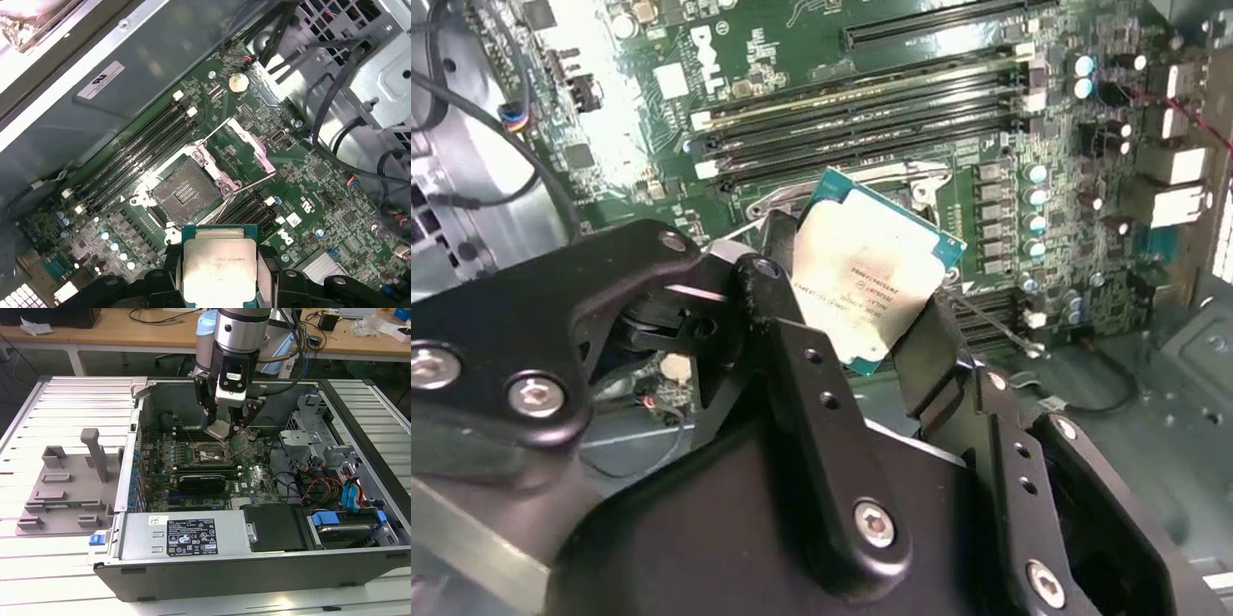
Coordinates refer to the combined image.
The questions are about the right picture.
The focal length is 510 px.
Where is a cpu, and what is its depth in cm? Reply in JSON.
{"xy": [873, 275], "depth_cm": 14.2}
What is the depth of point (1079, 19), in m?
0.222
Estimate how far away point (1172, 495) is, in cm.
21.0
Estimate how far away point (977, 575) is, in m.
0.072
